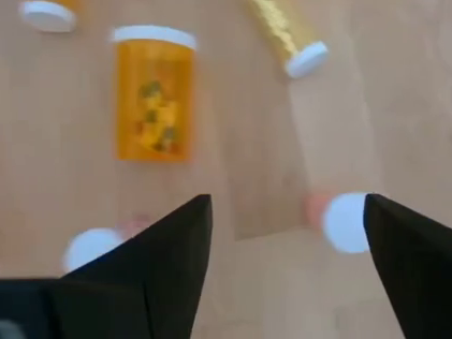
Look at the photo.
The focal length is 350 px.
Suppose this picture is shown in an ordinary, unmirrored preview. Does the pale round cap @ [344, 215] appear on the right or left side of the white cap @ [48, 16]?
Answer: Right
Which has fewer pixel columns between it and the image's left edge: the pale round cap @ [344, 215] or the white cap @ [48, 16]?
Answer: The white cap
